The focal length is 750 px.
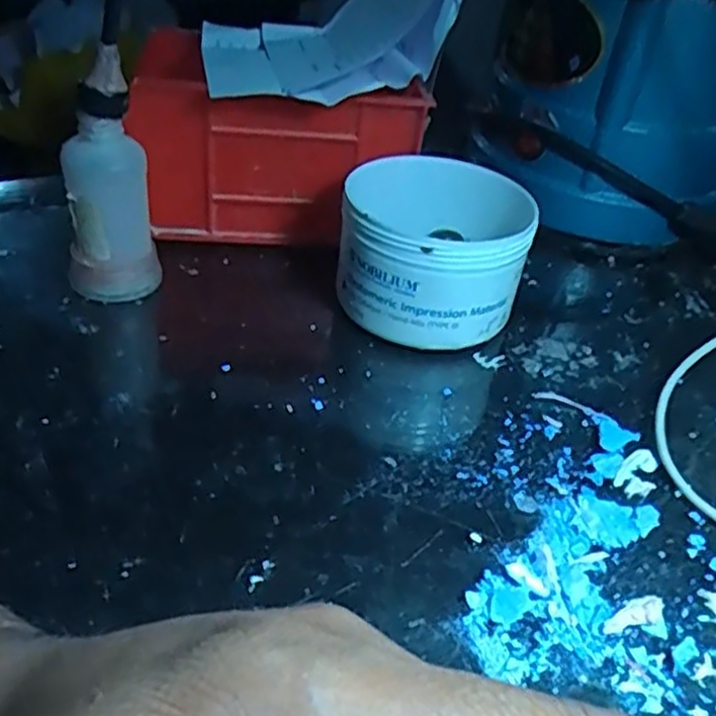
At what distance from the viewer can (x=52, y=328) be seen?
0.348m

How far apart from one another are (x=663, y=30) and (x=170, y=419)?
0.319 m

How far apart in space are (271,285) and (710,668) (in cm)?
26.3

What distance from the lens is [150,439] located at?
29.8cm

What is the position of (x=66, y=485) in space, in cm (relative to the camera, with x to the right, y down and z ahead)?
(-10.8, 4.7, 27.6)

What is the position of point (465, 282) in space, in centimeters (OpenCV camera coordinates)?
(4.9, -3.4, 33.9)

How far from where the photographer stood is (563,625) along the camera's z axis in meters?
0.248

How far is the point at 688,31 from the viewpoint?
39.4cm

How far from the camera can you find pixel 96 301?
365 mm

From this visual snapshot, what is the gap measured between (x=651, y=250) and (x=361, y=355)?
21.0 cm

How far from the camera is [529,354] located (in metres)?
0.367

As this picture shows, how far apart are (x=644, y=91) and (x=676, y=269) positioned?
105mm

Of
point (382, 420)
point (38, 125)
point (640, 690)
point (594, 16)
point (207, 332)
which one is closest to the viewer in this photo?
point (640, 690)

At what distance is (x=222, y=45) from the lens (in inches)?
15.96

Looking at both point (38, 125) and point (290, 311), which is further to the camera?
point (38, 125)

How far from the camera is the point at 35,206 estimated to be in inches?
17.19

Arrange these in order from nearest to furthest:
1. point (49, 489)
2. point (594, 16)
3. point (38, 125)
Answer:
point (49, 489), point (594, 16), point (38, 125)

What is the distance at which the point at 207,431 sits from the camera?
0.305 metres

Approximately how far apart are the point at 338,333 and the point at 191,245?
106 mm

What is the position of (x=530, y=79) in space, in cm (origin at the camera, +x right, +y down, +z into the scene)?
(10.2, -16.5, 44.3)

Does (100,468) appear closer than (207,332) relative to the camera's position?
Yes

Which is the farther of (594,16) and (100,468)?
(594,16)

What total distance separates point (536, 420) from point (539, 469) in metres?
0.030
